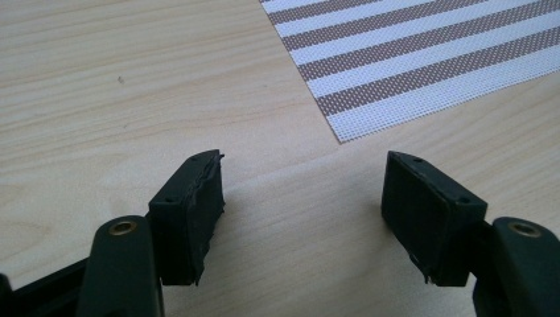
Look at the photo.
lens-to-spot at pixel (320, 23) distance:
161mm
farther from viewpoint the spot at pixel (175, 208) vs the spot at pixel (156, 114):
the spot at pixel (156, 114)
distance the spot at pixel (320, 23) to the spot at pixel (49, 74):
143mm
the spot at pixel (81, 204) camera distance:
108mm
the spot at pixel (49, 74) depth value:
141mm
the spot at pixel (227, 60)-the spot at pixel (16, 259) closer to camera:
the spot at pixel (16, 259)
